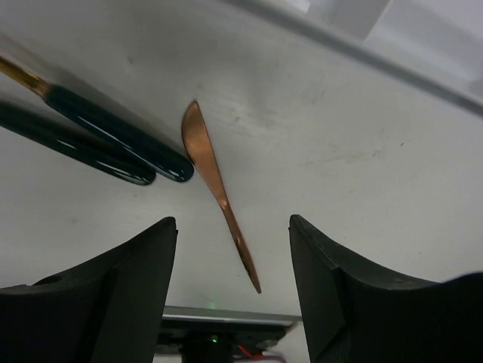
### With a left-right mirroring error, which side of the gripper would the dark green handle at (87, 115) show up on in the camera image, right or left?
Right

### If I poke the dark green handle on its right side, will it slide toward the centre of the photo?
No

